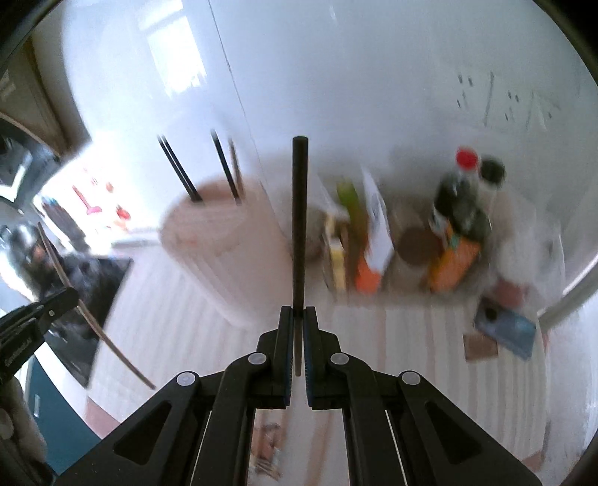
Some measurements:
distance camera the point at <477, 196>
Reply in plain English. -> The z-distance from the camera to the point at <477, 196> is 8.2in.
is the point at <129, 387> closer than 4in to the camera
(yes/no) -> no
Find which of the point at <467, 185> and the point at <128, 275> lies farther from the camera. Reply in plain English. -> Of the point at <467, 185> and the point at <128, 275>, the one sitting further away is the point at <128, 275>.
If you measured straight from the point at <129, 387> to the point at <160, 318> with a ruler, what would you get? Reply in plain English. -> Going straight from the point at <129, 387> to the point at <160, 318> covers 6.1in.
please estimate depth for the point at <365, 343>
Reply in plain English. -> The depth at the point at <365, 343> is 11.2in.
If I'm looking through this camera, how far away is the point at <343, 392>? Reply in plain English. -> The photo places the point at <343, 392> at a depth of 2.6in.
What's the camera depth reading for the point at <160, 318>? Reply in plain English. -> The z-distance from the camera to the point at <160, 318> is 14.0in.
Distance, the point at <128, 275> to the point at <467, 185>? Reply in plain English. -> From the point at <128, 275> to the point at <467, 185> it is 26.5in.
